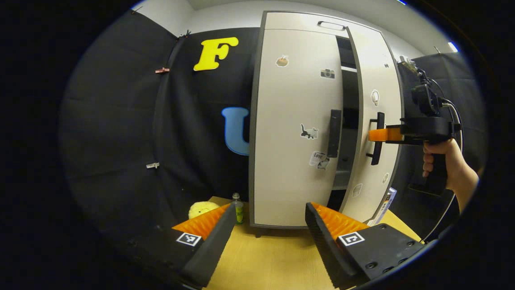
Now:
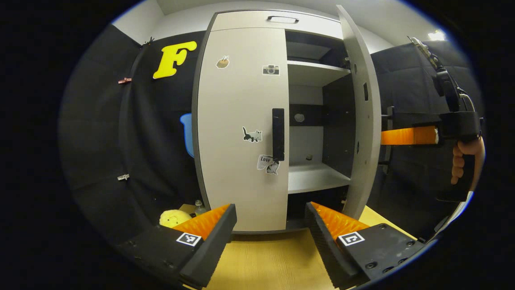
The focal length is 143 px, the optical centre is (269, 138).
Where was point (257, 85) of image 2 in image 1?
[315, 86]
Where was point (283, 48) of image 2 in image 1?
[337, 54]
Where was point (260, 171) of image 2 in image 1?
[312, 166]
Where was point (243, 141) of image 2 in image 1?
[300, 137]
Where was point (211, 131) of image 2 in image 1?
[270, 125]
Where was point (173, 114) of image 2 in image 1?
[215, 106]
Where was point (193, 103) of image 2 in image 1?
[253, 97]
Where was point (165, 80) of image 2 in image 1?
[206, 73]
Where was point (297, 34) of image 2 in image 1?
[348, 42]
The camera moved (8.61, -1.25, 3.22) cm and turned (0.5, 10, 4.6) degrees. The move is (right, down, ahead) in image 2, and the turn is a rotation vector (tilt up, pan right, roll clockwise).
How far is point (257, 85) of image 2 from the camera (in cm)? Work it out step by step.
In image 1: (315, 86)
Lens distortion: too large to triangulate
Depth by eye ≈ 36.7 cm
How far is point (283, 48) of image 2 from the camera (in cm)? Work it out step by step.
In image 1: (337, 54)
Lens distortion: too large to triangulate
Depth by eye ≈ 36.1 cm
